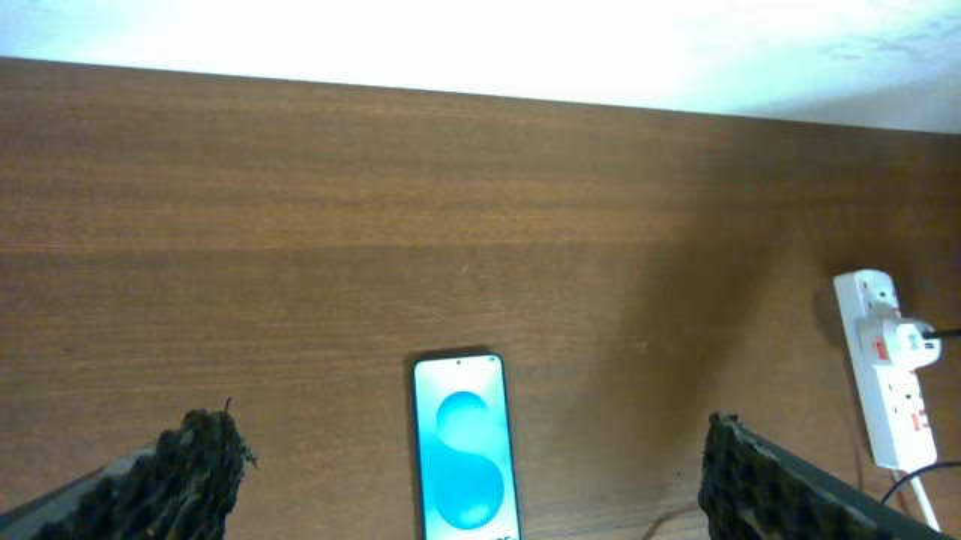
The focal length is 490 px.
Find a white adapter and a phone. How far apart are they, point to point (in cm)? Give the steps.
White adapter: at (889, 347), depth: about 47.9 cm
Phone: at (466, 452), depth: about 38.1 cm
Offset across the image: about 42.3 cm
Depth offset = 47.9 - 38.1 = 9.8 cm
Straight-line distance = sqrt(offset across the image^2 + depth offset^2) = sqrt(42.3^2 + 9.8^2) = 43.4 cm
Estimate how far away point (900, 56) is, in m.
0.47
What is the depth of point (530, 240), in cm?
45.1
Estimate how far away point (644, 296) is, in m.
0.47
